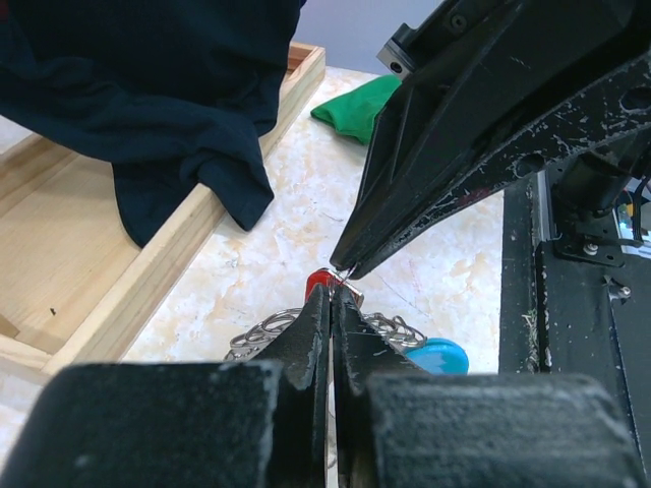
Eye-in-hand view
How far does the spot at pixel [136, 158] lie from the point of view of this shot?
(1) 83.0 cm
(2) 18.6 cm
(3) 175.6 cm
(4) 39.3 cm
(4) 39.3 cm

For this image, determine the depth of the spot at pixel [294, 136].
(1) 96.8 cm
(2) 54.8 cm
(2) 54.8 cm

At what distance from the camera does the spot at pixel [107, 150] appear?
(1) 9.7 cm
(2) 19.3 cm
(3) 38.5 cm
(3) 38.5 cm

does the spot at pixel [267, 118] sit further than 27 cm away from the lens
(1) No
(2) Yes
(2) Yes

